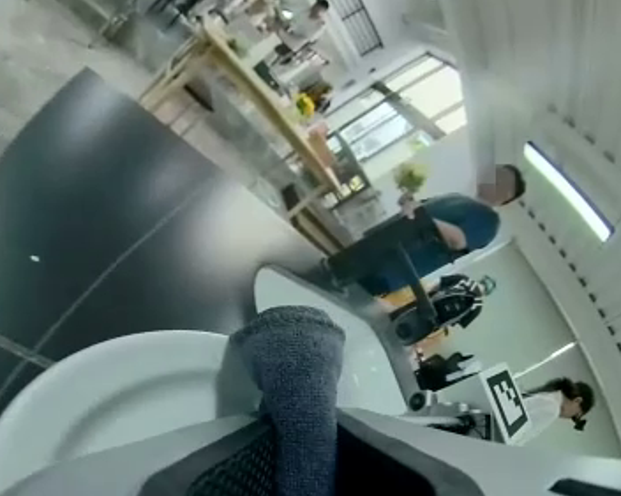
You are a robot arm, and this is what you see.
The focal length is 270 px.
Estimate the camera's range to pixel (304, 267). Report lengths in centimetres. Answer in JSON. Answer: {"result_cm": 37.9}
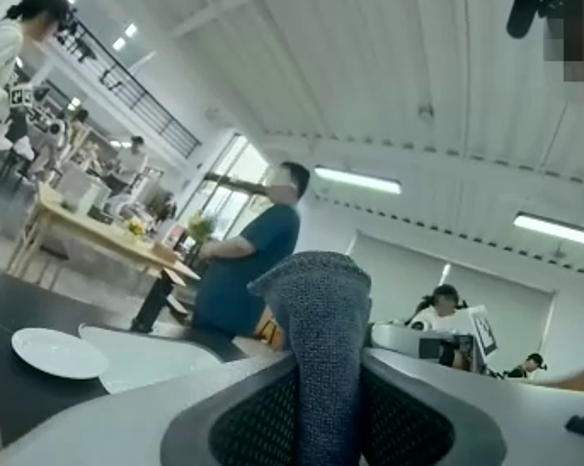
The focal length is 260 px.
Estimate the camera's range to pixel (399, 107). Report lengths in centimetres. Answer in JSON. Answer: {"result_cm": 227.4}
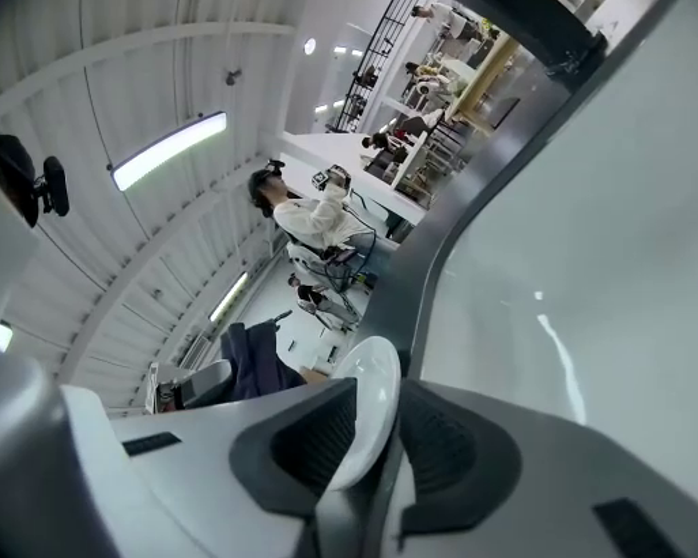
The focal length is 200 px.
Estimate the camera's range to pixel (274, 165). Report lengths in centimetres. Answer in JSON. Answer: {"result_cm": 116.9}
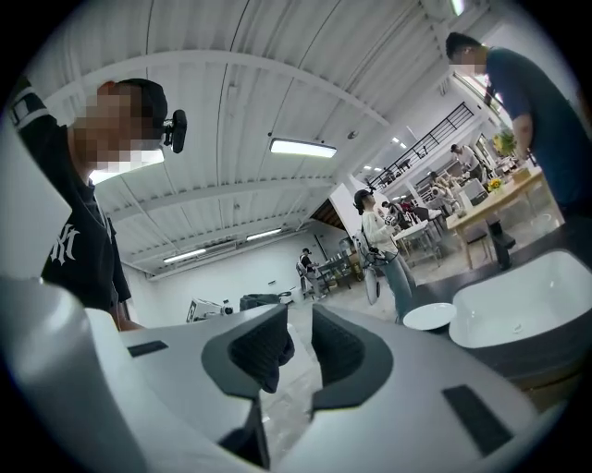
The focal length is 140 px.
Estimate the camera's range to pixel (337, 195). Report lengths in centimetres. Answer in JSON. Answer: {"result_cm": 426.9}
